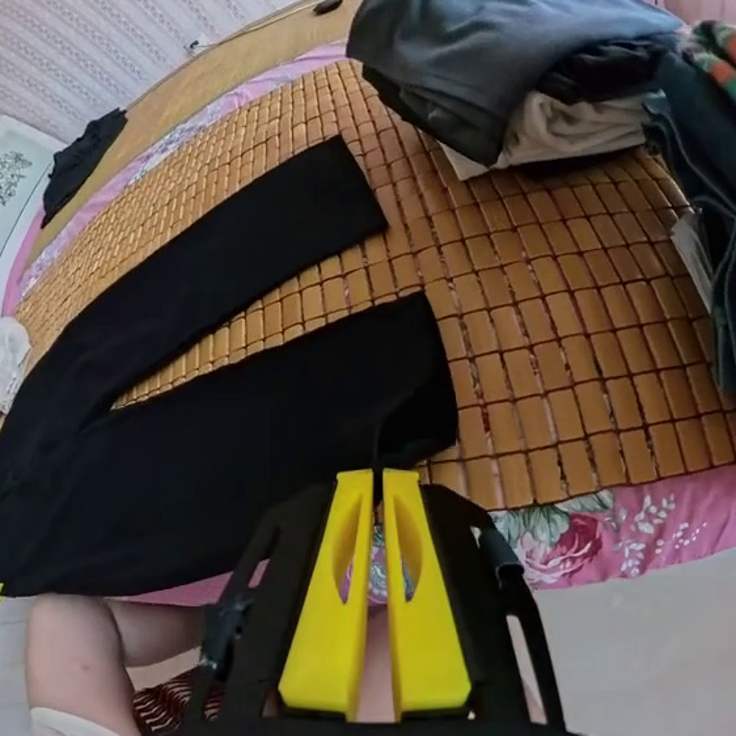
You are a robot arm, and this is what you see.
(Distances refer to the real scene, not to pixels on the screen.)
direct distance the point at (633, 688)–the point at (464, 235): 982 mm
more distant of the point at (633, 688) / the point at (464, 235): the point at (633, 688)
the point at (443, 662) depth from viewpoint: 51 mm
depth of the point at (240, 375): 385 mm
the point at (123, 498) z-depth: 387 mm
the point at (616, 603) distance from viewpoint: 584 mm
Euclidean distance the point at (240, 375) to the point at (123, 498): 228 mm
